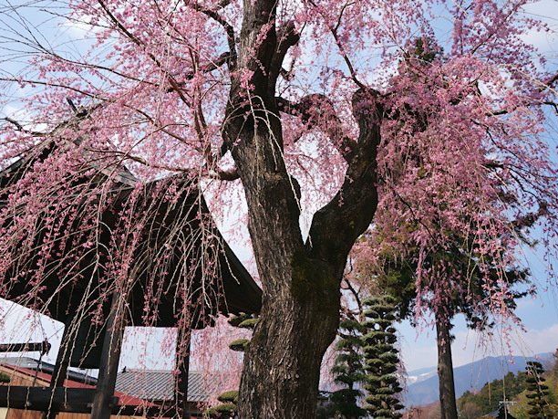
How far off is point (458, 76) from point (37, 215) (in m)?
3.99

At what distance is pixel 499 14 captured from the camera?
3542mm

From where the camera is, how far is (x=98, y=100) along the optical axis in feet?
11.7

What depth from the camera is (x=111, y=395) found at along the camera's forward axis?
411 centimetres

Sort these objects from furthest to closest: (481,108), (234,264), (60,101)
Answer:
(234,264)
(60,101)
(481,108)

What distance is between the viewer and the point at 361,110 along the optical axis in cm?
440

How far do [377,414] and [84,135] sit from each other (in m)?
7.76

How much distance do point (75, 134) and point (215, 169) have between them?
4.46 ft

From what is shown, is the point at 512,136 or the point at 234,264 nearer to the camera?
the point at 512,136

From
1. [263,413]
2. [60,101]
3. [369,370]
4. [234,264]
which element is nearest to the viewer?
[263,413]

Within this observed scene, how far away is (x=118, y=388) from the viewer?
1476 cm

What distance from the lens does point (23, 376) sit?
9.49 m

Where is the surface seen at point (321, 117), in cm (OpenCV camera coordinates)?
(51, -109, 465)

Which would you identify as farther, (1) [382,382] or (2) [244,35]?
(1) [382,382]

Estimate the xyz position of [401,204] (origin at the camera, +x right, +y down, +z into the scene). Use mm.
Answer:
(1694, -75, 5398)

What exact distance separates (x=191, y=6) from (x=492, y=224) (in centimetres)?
346

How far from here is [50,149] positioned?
15.4ft

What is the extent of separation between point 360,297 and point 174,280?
774 centimetres

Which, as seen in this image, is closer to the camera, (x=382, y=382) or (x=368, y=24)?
(x=368, y=24)

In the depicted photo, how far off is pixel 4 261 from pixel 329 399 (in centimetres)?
610

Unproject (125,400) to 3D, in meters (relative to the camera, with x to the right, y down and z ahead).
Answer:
(-1.38, 1.72, 3.51)

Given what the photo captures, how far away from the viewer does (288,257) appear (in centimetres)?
321

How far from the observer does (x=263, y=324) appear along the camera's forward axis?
3072mm
